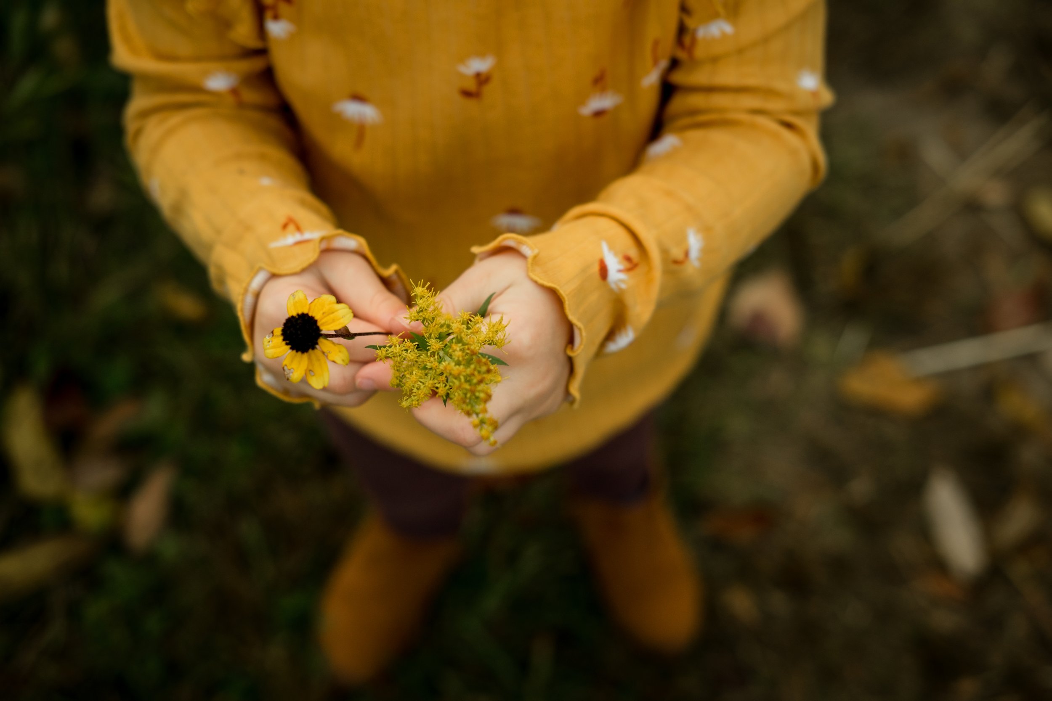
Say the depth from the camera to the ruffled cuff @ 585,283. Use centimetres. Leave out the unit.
41.3
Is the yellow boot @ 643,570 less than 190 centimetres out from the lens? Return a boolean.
True
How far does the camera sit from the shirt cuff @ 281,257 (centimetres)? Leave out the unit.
43.4
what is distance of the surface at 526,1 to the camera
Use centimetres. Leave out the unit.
42.3
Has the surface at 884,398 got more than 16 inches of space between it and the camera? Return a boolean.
True
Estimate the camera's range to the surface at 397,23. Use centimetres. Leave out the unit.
42.6
